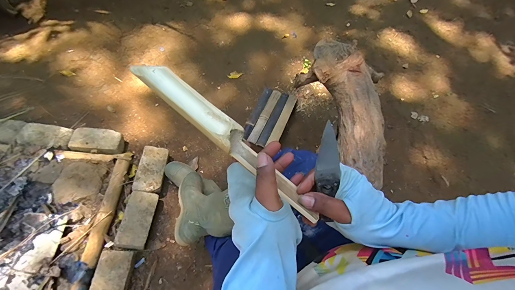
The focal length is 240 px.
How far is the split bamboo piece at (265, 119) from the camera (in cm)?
116.0
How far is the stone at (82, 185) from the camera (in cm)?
96.4
